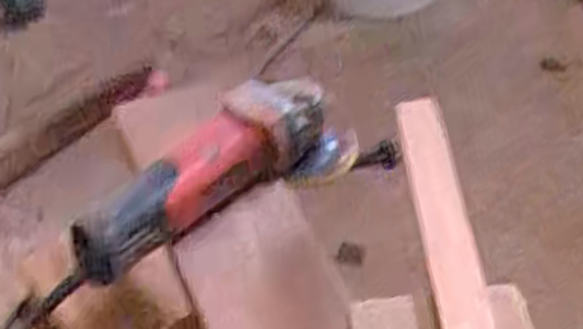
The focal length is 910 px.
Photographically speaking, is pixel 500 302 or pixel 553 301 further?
pixel 553 301

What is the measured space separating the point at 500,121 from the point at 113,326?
1.599 feet

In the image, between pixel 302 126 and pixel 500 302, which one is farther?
pixel 302 126

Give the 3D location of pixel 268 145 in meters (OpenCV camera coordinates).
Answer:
(-0.019, -0.016, 0.765)

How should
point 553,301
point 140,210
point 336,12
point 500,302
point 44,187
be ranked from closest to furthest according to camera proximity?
point 500,302
point 140,210
point 553,301
point 44,187
point 336,12

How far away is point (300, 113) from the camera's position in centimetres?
76.5

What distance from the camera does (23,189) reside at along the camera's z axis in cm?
102.4

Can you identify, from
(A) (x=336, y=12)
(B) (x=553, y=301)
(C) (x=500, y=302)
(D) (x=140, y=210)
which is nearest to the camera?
(C) (x=500, y=302)

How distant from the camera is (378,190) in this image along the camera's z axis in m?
0.928

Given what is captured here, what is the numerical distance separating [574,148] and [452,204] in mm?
411

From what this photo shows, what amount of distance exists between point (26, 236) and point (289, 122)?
44.9 cm

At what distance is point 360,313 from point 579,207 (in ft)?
1.472

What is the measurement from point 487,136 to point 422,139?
1.177ft

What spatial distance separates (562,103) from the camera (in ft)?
3.578

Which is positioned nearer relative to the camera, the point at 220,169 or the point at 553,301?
the point at 220,169

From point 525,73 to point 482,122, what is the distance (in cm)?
11.1

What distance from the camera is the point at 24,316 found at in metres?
0.898

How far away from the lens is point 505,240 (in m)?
0.947

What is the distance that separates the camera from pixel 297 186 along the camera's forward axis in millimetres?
838

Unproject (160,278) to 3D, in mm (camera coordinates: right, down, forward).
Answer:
(-115, 100, 802)

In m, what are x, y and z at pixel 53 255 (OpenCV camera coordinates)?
(-0.275, 0.105, 1.058)

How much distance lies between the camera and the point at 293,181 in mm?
833

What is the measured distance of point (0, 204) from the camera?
1.049 meters
